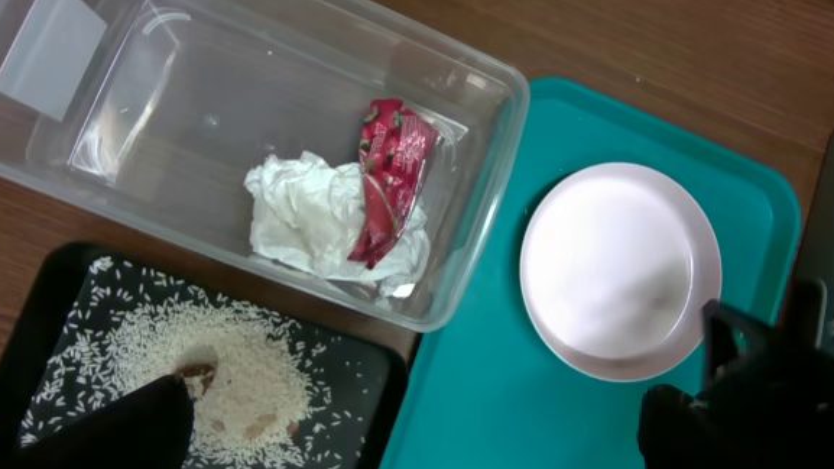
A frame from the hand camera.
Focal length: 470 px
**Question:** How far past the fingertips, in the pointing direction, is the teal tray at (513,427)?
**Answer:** The teal tray at (513,427): 21.4 centimetres.

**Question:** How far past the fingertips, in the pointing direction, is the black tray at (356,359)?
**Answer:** The black tray at (356,359): 22.9 centimetres.

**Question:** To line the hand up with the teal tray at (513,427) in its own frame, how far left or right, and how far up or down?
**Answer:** In the gripper's frame, pointing the fingers straight at the teal tray at (513,427) calls for a shift of 8.2 centimetres to the right and 24.8 centimetres down.

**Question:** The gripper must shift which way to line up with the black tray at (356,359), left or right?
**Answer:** That's left.

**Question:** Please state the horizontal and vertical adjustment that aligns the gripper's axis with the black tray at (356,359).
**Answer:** You'd move 5.0 centimetres to the left and 18.7 centimetres down.

